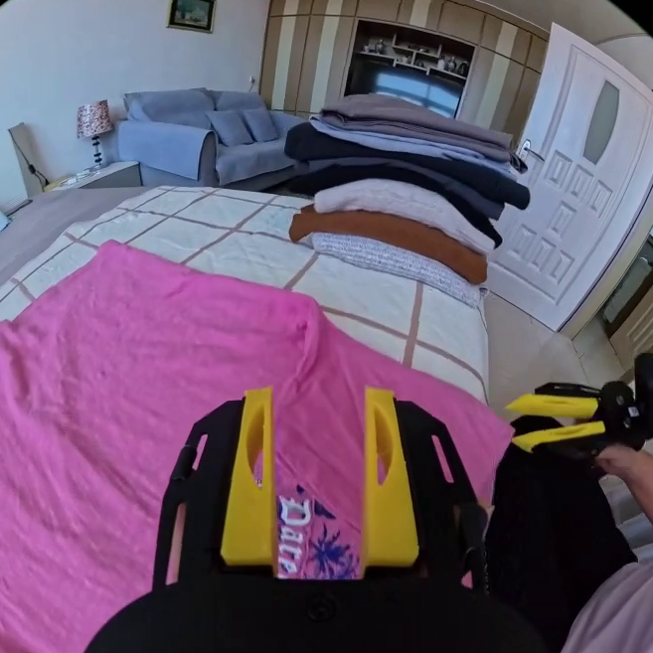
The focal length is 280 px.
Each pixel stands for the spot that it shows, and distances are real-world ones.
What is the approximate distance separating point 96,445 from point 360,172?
50.2cm

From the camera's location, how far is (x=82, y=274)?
16.17 inches

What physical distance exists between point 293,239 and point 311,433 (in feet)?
1.307

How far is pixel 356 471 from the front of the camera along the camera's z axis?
22.5 centimetres

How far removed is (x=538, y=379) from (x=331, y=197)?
1734 millimetres

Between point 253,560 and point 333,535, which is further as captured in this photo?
point 333,535

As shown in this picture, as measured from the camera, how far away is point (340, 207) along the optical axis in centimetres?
47.1

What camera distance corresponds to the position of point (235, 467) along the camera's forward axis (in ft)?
0.243

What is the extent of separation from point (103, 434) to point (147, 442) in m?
0.054

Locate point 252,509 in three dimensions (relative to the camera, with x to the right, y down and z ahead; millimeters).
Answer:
(-20, 48, 61)

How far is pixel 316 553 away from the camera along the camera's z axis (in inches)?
6.68

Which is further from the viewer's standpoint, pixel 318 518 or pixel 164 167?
pixel 164 167

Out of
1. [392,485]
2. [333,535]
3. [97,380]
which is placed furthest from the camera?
[97,380]

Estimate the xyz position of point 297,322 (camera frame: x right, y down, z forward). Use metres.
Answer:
(-0.036, -0.006, 0.357)

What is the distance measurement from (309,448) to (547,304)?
7.820 feet

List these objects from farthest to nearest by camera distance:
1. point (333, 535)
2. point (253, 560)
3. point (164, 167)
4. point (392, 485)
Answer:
point (164, 167), point (333, 535), point (392, 485), point (253, 560)

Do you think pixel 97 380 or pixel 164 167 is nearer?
pixel 97 380

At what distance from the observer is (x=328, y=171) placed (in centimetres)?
43.4

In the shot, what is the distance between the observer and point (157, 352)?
0.981 ft

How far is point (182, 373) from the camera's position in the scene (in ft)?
0.925

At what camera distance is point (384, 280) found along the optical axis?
1.619ft

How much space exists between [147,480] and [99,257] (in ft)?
1.630

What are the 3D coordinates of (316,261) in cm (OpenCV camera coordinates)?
(-1.7, -11.8, 51.2)
